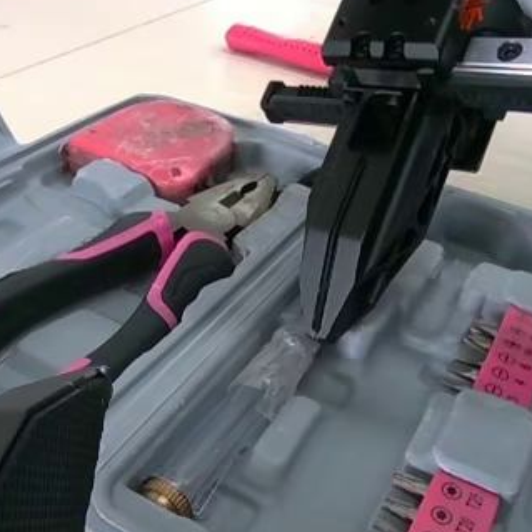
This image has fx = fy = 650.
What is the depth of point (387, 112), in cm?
18.8
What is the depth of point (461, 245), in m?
0.267
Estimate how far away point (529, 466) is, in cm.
16.2
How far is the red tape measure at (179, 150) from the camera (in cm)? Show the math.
Actual size ≈ 6.5 cm
Edge pixels: (88, 126), (231, 165)
Size in pixels = sqrt((231 - 88)^2 + (165 - 126)^2) = 148 px
Distance from the camera = focal length * actual size / size in pixels = 650 * 6.5 / 148 = 28.5 cm
